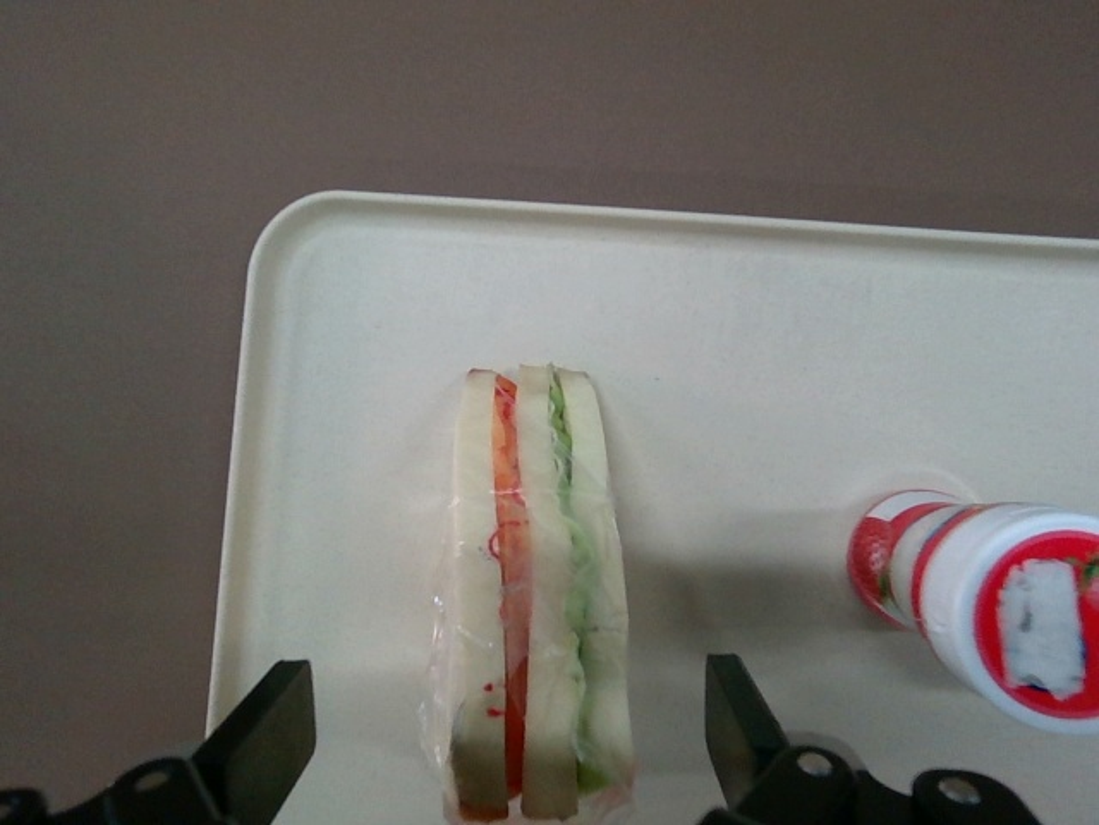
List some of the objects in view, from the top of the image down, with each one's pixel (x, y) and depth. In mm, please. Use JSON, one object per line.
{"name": "white tray", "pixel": [759, 384], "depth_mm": 245}
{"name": "red and white bottle", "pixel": [1005, 597], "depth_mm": 159}
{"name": "wrapped sandwich", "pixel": [531, 702], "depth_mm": 155}

